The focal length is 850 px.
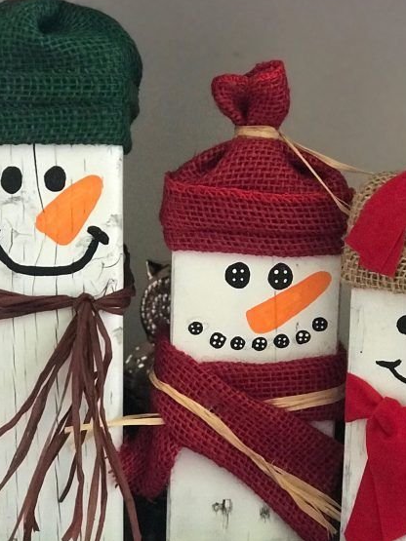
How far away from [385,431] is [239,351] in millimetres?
126

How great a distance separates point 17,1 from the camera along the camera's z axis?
0.66m

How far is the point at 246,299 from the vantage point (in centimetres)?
64

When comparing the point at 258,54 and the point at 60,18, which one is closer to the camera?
the point at 60,18

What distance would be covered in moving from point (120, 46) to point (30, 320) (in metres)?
0.22

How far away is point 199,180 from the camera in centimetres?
64

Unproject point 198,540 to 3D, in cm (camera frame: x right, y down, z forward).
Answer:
(0, 21, 67)

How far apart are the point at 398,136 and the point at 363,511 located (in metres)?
0.39

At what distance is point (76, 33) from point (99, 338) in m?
0.23

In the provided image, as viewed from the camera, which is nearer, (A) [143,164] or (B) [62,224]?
(B) [62,224]

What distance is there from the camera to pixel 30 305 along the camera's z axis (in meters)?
0.64

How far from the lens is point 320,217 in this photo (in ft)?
2.09

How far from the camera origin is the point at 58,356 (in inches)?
24.9

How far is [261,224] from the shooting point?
24.7 inches

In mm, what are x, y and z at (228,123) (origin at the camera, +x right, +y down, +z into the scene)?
(26, -149, 868)

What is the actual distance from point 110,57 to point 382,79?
1.06 ft

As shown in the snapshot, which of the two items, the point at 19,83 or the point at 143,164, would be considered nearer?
the point at 19,83

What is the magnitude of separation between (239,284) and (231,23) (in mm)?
329

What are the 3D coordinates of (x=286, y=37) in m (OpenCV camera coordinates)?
(0.08, -0.23, 0.85)

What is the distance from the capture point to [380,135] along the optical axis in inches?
33.2

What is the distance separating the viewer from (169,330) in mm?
709
